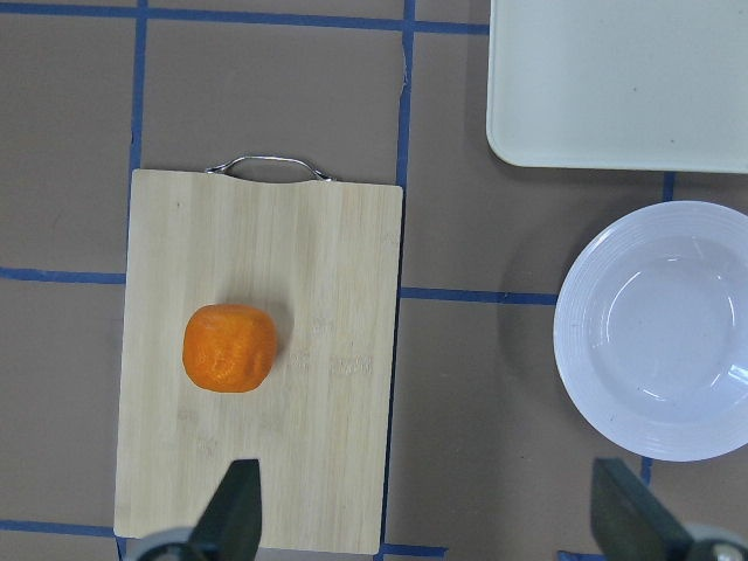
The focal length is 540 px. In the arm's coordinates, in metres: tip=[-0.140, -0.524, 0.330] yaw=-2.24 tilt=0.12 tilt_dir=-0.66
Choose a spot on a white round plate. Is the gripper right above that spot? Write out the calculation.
White round plate: at (650, 326)
Spot straight below the gripper: (394, 348)
Gap right in the image ≈ 0.230 m
Gap up in the image ≈ 0.016 m
Image right, in the arm's axes = (cos(yaw), sin(yaw)) = (cos(-2.24), sin(-2.24)) = (-0.620, -0.784)
Image up, in the arm's axes = (-sin(yaw), cos(yaw)) = (0.784, -0.620)
Move = gap right × image right + gap up × image up = 0.230 × (-0.620, -0.784) + 0.016 × (0.784, -0.620) = (-0.130, -0.190) m
Goal = tip + move = (-0.140, -0.524) + (-0.130, -0.190) = (-0.270, -0.714) m
Length of the move = √((-0.130)² + (-0.190)²) = 0.230 m
Lined up (within 0.02 m)? 0.230 ≥ 0.02, so no
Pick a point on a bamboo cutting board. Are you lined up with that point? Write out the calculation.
Bamboo cutting board: at (305, 251)
Spot straight below the gripper: (394, 348)
Gap right in the image ≈ -0.079 m
Gap up in the image ≈ 0.090 m
Image right, in the arm's axes = (cos(yaw), sin(yaw)) = (cos(-2.24), sin(-2.24)) = (-0.620, -0.784)
Image up, in the arm's axes = (-sin(yaw), cos(yaw)) = (0.784, -0.620)
Move = gap right × image right + gap up × image up = -0.079 × (-0.620, -0.784) + 0.090 × (0.784, -0.620) = (0.120, 0.006) m
Goal = tip + move = (-0.140, -0.524) + (0.120, 0.006) = (-0.020, -0.518) m
Length of the move = √(0.120² + 0.006²) = 0.120 m
Lined up (within 0.02 m)? 0.120 ≥ 0.02, so no
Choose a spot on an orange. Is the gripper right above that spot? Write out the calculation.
Orange: at (229, 347)
Spot straight below the gripper: (394, 348)
Gap right in the image ≈ -0.129 m
Gap up in the image ≈ 0.011 m
Image right, in the arm's axes = (cos(yaw), sin(yaw)) = (cos(-2.24), sin(-2.24)) = (-0.620, -0.784)
Image up, in the arm's axes = (-sin(yaw), cos(yaw)) = (0.784, -0.620)
Move = gap right × image right + gap up × image up = -0.129 × (-0.620, -0.784) + 0.011 × (0.784, -0.620) = (0.089, 0.094) m
Goal = tip + move = (-0.140, -0.524) + (0.089, 0.094) = (-0.051, -0.430) m
Length of the move = √(0.089² + 0.094²) = 0.129 m
Lined up (within 0.02 m)? 0.129 ≥ 0.02, so no
